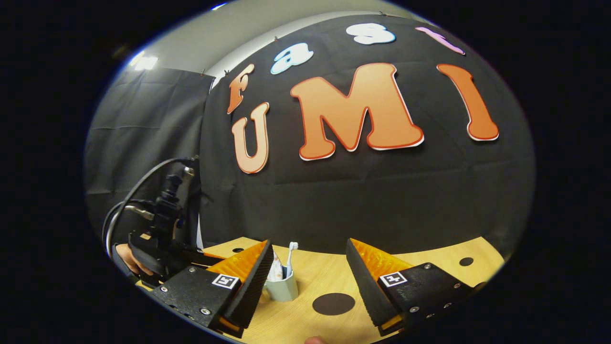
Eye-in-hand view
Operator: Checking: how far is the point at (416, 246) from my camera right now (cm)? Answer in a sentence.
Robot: I'd say 30.9 centimetres.
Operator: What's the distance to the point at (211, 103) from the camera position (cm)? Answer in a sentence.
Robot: The camera is 78.3 centimetres from the point at (211, 103).
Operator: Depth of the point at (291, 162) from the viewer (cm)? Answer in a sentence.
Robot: That's 48.7 centimetres.
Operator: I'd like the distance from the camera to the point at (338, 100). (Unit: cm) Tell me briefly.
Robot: Roughly 37.0 centimetres.
